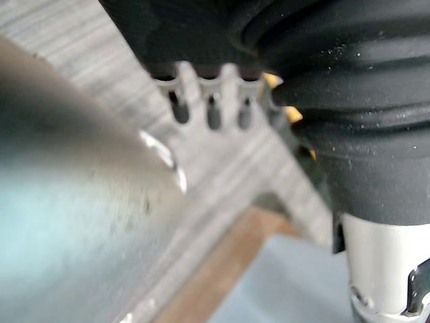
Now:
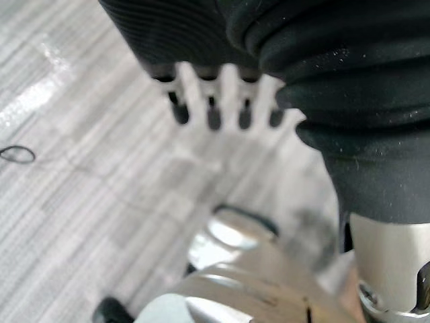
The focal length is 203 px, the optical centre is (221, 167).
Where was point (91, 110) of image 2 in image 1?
out of view
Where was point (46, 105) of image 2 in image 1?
out of view
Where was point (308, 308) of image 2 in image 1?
moved
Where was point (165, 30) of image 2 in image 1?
on the gripper
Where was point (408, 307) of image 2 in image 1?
on the gripper
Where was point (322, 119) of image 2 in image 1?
on the gripper
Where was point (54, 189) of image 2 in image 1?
out of view
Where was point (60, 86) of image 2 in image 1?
out of view
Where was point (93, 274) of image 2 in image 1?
out of view
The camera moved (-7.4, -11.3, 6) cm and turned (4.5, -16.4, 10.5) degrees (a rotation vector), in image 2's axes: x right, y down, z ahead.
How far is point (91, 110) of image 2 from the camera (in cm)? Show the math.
In image 1: out of view, so can't triangulate
Depth by eye ~ 50.9 cm
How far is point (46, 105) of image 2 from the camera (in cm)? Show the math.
In image 1: out of view, so can't triangulate
Depth by eye ~ 49.6 cm
